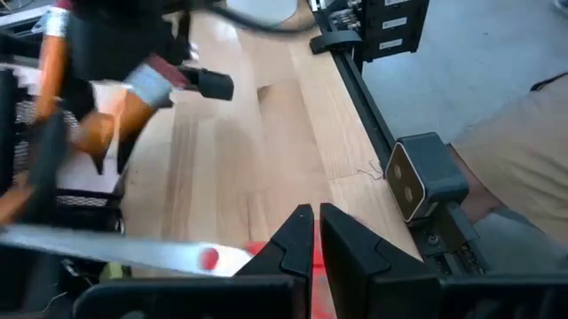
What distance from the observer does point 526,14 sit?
153.8 centimetres

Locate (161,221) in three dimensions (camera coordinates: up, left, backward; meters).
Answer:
(-0.048, 0.102, -0.234)

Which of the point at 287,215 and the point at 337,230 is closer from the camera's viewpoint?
the point at 337,230

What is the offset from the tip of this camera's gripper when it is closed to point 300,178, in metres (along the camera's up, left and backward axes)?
(0.006, -0.001, -0.126)

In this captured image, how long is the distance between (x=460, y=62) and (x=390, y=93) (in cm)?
40.2

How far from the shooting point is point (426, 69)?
140.8cm

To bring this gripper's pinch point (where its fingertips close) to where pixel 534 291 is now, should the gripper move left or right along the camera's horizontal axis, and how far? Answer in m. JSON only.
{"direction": "right", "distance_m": 0.020}

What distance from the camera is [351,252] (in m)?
0.07

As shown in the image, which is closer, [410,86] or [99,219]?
[99,219]

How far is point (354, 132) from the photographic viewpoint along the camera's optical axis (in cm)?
25.5

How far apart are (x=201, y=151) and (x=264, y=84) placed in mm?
103

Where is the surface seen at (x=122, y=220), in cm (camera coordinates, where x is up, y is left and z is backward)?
(-4.8, 13.9, -24.1)

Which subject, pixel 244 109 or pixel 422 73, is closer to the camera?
pixel 244 109

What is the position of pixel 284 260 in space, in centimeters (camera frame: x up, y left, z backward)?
(-2.2, 0.0, -6.4)

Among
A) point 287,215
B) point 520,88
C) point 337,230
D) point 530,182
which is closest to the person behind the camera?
point 337,230

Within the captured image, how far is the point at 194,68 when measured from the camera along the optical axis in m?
0.24

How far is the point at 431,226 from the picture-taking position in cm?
18.2

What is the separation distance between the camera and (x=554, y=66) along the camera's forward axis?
1.29 metres

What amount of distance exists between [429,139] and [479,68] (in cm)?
150.7

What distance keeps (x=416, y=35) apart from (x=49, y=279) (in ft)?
2.09

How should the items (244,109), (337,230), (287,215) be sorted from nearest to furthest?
(337,230)
(287,215)
(244,109)

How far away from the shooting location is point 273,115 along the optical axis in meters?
0.28

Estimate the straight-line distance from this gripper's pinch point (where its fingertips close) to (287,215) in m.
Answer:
0.11

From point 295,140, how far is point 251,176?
0.05m

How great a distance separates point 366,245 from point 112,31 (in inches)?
7.02

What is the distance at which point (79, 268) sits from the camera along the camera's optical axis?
0.20 meters

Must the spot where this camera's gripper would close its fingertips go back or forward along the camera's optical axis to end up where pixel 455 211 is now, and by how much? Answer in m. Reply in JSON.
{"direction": "forward", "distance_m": 0.048}
